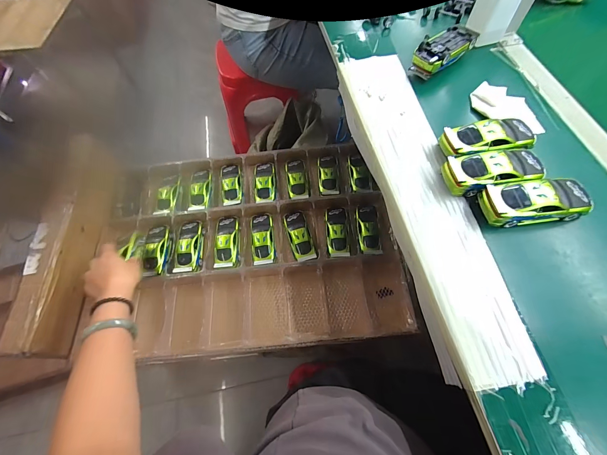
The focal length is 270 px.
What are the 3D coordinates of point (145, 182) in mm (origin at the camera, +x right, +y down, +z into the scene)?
(-386, -111, 671)

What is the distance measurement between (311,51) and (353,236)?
2.060 feet

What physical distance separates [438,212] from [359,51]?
37.5cm

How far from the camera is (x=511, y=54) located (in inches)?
20.04

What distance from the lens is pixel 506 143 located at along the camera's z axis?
0.395 meters

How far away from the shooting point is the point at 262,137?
1056mm

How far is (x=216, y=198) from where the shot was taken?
0.682 m

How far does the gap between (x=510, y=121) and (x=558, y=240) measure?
12.65 inches

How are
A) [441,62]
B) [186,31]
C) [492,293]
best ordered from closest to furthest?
1. [492,293]
2. [441,62]
3. [186,31]

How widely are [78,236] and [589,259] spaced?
967mm

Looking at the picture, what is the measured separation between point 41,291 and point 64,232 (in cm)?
11.5

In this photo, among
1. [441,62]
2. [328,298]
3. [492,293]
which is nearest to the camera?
[492,293]

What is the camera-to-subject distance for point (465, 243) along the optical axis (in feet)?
1.158

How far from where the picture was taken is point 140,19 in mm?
1846

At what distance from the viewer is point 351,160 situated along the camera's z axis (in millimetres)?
685

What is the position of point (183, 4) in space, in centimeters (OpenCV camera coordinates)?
(-82.1, -153.0, 188.4)

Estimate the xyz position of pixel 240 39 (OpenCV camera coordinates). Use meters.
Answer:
(-0.195, -0.584, 0.851)

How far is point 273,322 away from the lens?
54.8cm

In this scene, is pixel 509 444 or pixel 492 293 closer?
pixel 509 444

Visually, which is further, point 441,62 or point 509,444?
point 441,62

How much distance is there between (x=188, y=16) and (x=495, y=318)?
245.5 cm

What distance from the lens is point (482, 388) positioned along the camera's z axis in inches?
11.24

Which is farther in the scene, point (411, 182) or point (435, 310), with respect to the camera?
point (411, 182)
